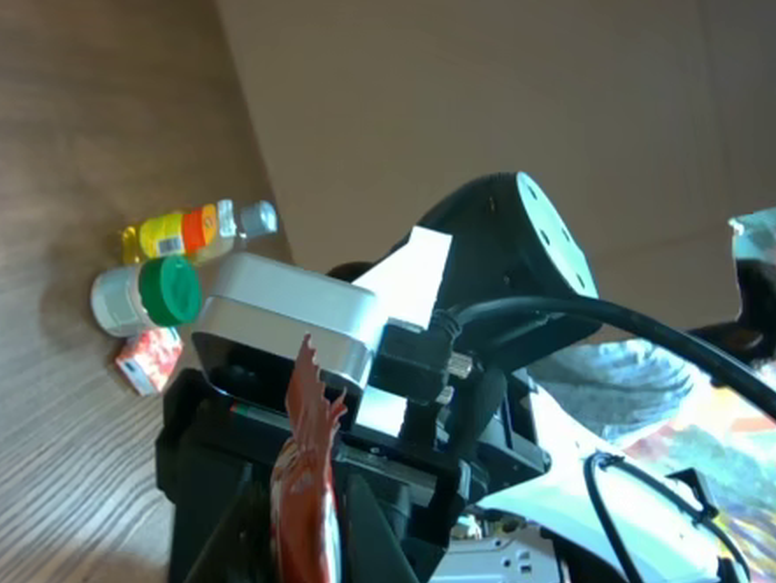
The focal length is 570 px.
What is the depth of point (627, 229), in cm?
84.9
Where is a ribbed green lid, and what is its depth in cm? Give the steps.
Position in the image: (169, 288)
Edge pixels: (164, 259), (175, 325)
Apparent span = √((175 - 164)² + (325 - 259)²) = 67 px
Actual span ≈ 6.0 cm
Distance from the camera = focal length × actual span / apparent span = 570 × 6.0 / 67 = 51.0 cm
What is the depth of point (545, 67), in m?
0.81
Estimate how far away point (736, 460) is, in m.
2.32
